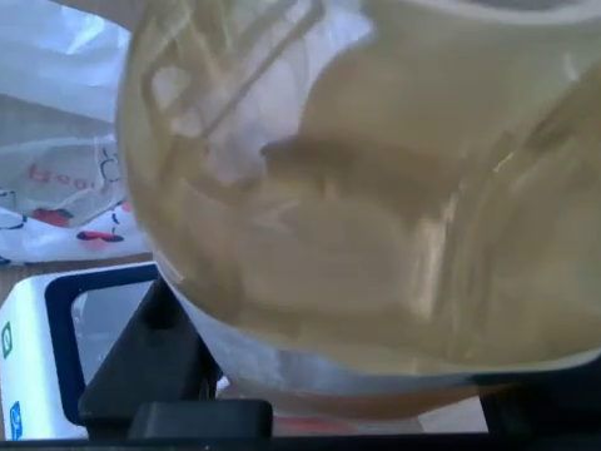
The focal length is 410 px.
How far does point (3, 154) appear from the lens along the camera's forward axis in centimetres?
33.5

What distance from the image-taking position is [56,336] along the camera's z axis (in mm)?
231

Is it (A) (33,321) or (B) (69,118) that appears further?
(B) (69,118)

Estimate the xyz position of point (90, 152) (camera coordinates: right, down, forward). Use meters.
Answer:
(-0.203, -0.071, 0.391)

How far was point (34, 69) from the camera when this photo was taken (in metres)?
0.354

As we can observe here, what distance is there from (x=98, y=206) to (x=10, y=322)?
5.74 inches

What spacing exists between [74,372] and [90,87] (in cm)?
27.0

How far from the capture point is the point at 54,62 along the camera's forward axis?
360 millimetres

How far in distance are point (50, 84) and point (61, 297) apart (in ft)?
0.731

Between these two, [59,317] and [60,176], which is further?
[60,176]

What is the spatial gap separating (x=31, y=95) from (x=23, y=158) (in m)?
0.060

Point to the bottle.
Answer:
(411, 176)

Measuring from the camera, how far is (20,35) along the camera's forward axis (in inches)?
13.48

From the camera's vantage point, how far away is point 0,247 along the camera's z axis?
0.258m

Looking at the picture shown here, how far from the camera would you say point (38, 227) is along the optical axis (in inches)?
10.17

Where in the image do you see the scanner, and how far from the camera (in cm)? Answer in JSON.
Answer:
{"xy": [73, 351], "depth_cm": 23.1}

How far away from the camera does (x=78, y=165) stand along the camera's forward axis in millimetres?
374

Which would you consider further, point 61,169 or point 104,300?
point 61,169

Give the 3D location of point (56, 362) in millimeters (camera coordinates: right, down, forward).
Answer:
(-134, 76, 222)
